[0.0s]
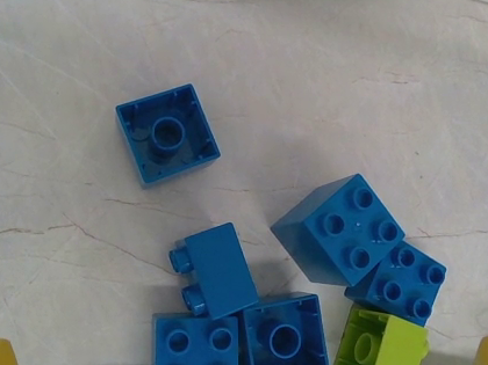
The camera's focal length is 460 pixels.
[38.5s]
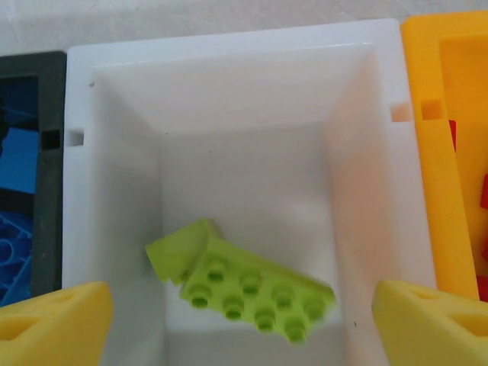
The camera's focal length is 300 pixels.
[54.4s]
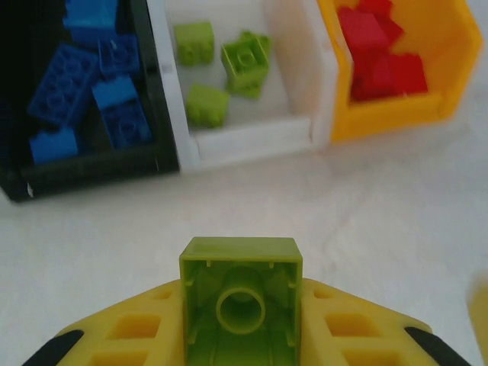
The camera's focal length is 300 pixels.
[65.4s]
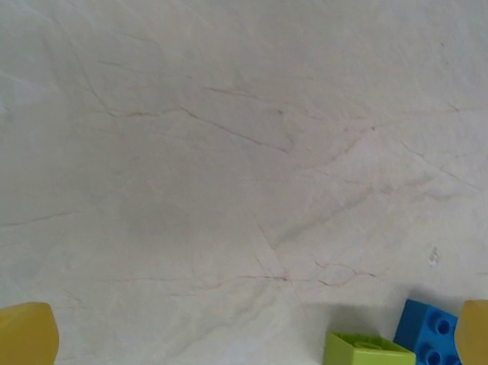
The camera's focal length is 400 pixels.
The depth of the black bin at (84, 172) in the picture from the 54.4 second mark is 21.1 centimeters.
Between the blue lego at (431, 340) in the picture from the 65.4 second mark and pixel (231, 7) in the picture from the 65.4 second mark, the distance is 20.5 centimeters.
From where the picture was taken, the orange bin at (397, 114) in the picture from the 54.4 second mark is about 24.2 centimeters away.
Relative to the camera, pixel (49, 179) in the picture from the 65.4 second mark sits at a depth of 19.1 centimeters.
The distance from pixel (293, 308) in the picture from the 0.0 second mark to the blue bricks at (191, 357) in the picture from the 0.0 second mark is 4.5 centimeters.
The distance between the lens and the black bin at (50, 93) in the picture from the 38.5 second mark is 10.4 centimeters.
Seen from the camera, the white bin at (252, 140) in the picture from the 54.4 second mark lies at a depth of 22.7 centimeters.
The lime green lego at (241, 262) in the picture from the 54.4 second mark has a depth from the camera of 8.3 centimeters.
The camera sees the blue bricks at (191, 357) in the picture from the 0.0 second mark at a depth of 16.8 centimeters.
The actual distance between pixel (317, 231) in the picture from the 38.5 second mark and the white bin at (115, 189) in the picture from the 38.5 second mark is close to 10.7 centimeters.
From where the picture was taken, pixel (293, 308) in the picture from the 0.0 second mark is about 18.4 centimeters away.
